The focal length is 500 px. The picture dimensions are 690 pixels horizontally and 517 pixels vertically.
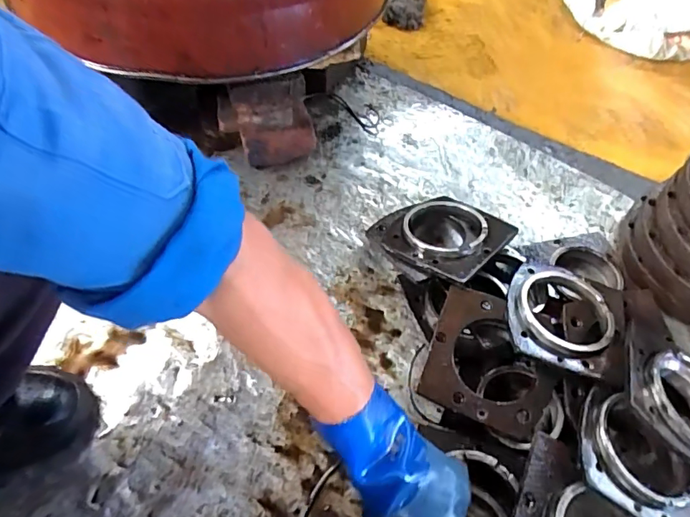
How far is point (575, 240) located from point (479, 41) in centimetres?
51.3

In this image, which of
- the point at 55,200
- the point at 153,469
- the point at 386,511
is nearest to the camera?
the point at 55,200

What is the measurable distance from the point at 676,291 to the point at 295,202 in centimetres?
53.4

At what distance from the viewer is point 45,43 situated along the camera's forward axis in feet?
0.790

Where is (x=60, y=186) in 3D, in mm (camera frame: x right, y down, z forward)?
(-133, -34, 234)

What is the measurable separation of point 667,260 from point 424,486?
0.458m

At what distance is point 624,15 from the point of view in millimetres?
1064

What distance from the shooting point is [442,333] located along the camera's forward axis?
1.983 feet

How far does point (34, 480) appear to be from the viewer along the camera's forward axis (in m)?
0.524

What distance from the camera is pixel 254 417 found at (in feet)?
1.943

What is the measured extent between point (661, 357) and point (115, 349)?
0.639m

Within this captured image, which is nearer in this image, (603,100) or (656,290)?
(656,290)

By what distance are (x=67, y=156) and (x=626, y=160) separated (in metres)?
0.932

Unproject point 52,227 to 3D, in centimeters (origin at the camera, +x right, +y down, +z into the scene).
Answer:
(-14.0, -1.5, 24.1)

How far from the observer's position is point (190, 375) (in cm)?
59.8

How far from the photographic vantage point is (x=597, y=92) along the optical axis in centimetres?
103.0

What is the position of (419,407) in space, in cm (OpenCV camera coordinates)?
(9.3, 18.5, 61.6)

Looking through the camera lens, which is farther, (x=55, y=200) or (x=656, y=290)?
(x=656, y=290)

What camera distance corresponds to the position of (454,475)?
48.0 centimetres

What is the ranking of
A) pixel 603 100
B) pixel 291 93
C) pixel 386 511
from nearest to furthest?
pixel 386 511 → pixel 291 93 → pixel 603 100

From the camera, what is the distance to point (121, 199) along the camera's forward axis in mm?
258

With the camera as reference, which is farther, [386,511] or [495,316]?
[495,316]

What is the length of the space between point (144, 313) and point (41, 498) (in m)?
0.357
